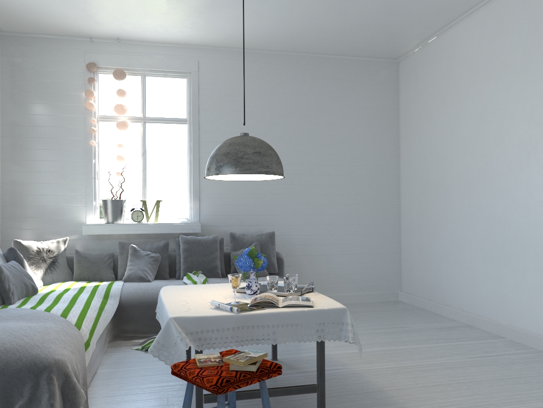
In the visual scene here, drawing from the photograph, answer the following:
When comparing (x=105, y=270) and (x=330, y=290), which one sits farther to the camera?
(x=330, y=290)

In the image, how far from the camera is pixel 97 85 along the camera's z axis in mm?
6315

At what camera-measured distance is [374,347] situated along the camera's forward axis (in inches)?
183

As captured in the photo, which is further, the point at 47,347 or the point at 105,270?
the point at 105,270

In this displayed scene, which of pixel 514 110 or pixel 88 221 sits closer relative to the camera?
pixel 514 110

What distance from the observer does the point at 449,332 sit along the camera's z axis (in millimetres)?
5206

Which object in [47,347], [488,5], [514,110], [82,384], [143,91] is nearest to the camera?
[47,347]

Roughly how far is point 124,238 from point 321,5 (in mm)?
3833

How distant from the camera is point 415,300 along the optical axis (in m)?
6.73

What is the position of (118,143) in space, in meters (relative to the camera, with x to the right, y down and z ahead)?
(-2.03, -0.91, 6.25)

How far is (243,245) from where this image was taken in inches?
243

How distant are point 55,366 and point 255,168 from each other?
5.75 ft

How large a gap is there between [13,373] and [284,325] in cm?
162

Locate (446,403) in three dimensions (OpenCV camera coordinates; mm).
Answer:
(1206, 1316, 3246)

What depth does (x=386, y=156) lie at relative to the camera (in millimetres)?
7184

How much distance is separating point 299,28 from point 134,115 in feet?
8.17

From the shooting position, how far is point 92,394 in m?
3.47

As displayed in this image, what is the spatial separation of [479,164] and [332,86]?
256 centimetres

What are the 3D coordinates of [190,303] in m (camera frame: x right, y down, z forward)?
(-0.56, 0.62, 3.24)

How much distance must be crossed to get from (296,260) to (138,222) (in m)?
2.29

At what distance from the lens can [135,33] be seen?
608cm

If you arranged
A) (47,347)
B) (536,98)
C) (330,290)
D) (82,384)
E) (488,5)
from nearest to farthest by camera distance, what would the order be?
(47,347) → (82,384) → (536,98) → (488,5) → (330,290)

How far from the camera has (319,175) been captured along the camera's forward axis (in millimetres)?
6946
